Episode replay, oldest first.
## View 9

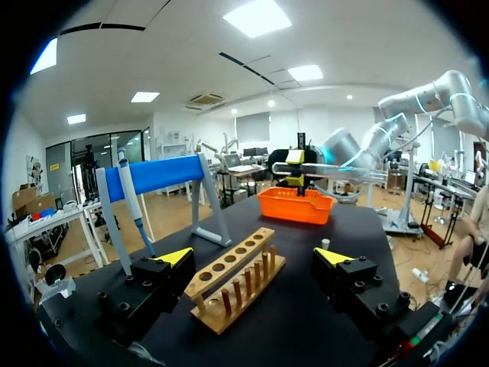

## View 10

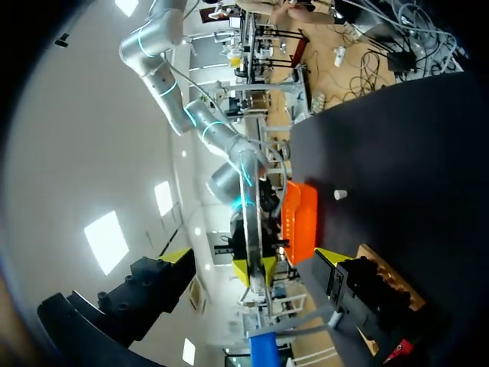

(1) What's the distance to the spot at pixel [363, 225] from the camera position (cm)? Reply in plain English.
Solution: It's about 27.9 cm away.
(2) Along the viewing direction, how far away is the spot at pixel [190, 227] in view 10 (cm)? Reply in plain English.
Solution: Close to 411.3 cm.
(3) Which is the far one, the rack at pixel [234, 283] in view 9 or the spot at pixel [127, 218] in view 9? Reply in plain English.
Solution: I think the spot at pixel [127, 218] in view 9.
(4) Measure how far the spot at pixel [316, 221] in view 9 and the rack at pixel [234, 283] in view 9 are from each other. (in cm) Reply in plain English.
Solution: Close to 42.0 cm.
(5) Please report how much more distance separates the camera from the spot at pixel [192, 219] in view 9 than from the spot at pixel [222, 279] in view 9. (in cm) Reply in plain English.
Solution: Looks like 20.2 cm.
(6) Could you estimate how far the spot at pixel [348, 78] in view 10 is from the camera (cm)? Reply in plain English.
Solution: Around 98.8 cm.
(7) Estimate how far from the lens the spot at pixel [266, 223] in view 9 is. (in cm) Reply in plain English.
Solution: 60.4 cm, roughly.
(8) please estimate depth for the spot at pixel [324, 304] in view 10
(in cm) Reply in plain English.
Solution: 42.9 cm from the camera.
